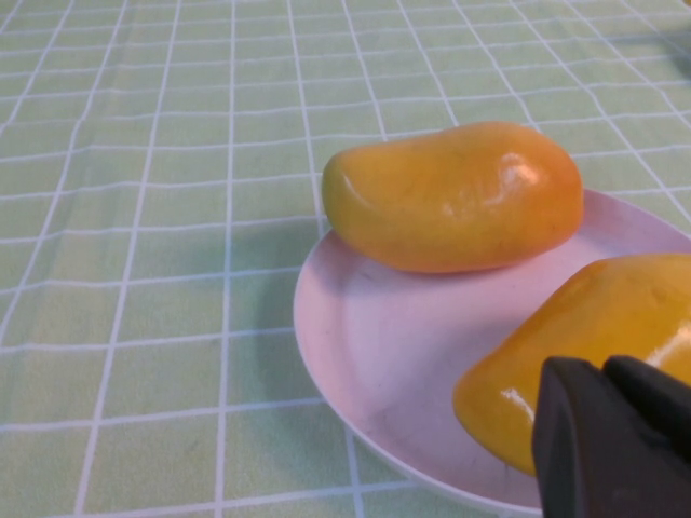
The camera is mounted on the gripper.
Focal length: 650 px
Input: What's the z-distance of the mangoes at pixel (455, 194) from the camera? Measure in centimetres.
Output: 26.5 cm
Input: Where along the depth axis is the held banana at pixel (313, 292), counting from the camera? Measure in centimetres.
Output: I can't spot any held banana.
